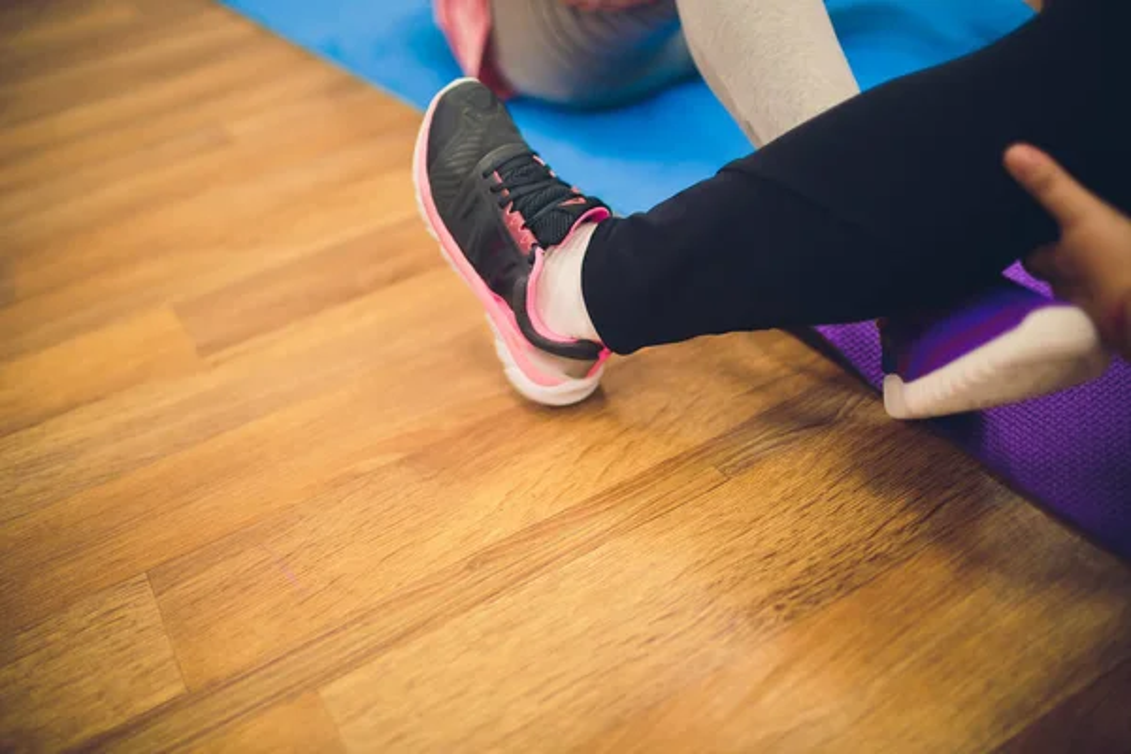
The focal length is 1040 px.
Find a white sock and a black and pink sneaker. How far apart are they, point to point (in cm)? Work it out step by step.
White sock: at (566, 287), depth ≈ 66.9 cm
Black and pink sneaker: at (504, 234), depth ≈ 72.6 cm
Difference in the image plane ≈ 6.0 cm
Depth difference = 72.6 − 66.9 = 5.7 cm
Distance = √(difference in the image plane² + depth difference²) = √(6.0² + 5.7²) = 8.3 cm
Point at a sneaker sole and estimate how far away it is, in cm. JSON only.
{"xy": [489, 298], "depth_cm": 75.4}
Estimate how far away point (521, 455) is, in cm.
72.4
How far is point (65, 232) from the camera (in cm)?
100.2
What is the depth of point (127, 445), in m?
0.751
